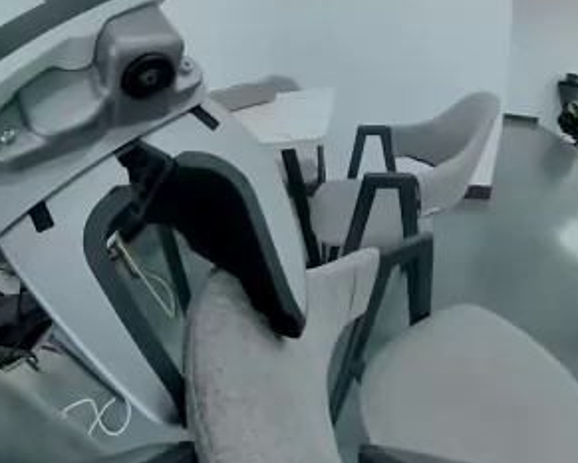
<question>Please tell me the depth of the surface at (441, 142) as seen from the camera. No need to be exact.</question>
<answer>about 89 centimeters</answer>
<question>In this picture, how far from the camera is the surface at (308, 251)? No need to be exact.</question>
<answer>about 132 centimeters</answer>
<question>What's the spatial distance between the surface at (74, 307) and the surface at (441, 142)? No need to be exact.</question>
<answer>about 102 centimeters</answer>
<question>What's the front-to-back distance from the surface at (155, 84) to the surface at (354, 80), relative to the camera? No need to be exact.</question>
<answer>about 144 centimeters</answer>
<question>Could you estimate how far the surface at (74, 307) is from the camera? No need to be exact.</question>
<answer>about 9 centimeters</answer>
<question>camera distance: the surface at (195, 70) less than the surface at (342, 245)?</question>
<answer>yes</answer>
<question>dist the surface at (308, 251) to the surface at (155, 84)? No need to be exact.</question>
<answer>about 122 centimeters</answer>
